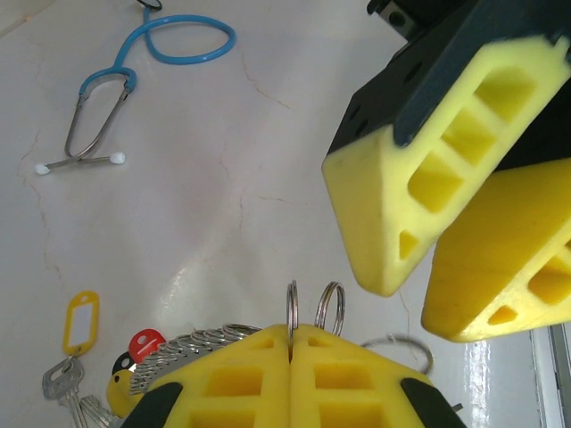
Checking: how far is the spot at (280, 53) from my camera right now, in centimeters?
45.3 cm from the camera.

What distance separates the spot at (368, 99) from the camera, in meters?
Its depth is about 0.095 m.

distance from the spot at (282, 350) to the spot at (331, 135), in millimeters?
My estimate is 301 mm.

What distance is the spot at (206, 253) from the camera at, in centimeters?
Estimated at 27.9 cm.

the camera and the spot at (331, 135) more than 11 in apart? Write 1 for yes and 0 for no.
1

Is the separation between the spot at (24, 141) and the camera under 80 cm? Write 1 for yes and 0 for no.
1

